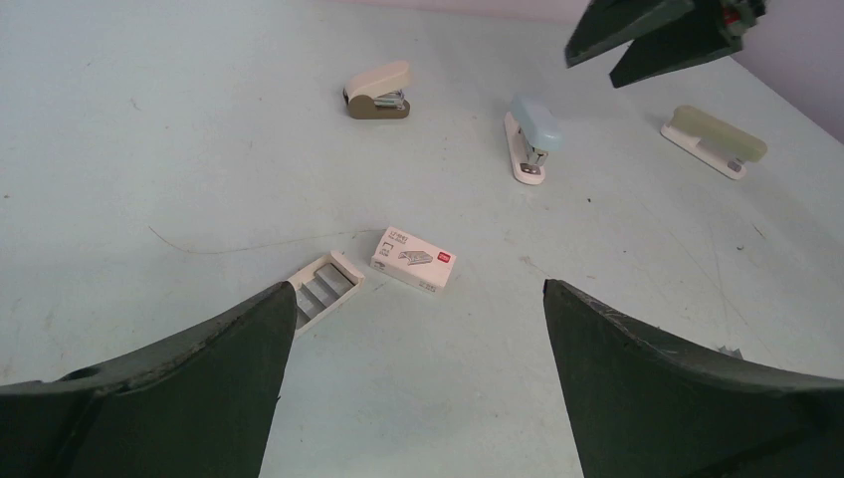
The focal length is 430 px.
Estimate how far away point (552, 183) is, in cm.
41.7
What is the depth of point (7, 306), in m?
0.240
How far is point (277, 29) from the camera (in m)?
0.486
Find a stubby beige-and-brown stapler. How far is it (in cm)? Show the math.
Location: (373, 95)
Endpoints: (343, 91), (402, 89)
Apparent size = sqrt((402 - 343)^2 + (91 - 89)^2) = 59 px
True size ≈ 5.7 cm
Depth = focal length * true size / apparent size = 430 * 5.7 / 59 = 41.5 cm
